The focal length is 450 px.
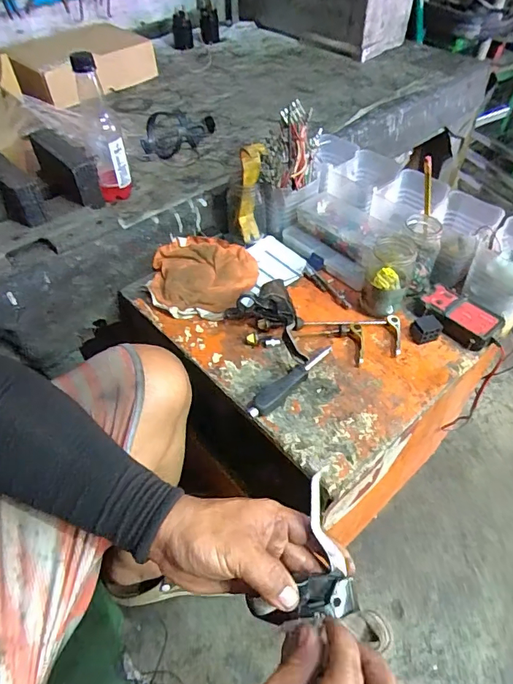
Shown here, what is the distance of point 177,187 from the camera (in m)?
0.752

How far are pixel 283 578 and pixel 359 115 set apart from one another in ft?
2.914

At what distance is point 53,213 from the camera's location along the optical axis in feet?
2.044

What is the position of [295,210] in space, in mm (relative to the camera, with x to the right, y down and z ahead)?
(64, -215, 745)

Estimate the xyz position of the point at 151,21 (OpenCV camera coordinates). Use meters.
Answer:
(-0.275, -0.837, 1.186)

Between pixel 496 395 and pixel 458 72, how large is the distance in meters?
0.789

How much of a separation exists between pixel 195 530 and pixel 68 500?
0.406 feet

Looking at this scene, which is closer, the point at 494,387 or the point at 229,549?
the point at 229,549

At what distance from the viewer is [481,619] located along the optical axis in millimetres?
814

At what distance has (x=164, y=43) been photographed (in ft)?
3.897

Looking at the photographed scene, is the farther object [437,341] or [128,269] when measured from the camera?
[128,269]

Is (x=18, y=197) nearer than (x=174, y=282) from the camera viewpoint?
Yes

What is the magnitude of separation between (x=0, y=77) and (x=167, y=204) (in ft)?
1.409

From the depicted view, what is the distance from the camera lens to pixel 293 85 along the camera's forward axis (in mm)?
1010

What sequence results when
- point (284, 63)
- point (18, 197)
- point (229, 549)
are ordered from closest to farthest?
point (229, 549)
point (18, 197)
point (284, 63)

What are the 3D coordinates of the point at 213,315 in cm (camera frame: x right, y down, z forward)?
(-6.1, -3.7, 64.8)

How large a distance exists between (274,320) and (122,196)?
320mm

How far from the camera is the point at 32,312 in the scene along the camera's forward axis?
0.605 m

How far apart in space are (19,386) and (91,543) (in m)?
0.168

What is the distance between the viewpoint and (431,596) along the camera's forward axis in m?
0.825

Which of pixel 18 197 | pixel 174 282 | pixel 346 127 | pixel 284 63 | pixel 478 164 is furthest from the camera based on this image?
pixel 478 164

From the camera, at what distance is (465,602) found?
83.4 cm

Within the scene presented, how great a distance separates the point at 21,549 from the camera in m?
0.427
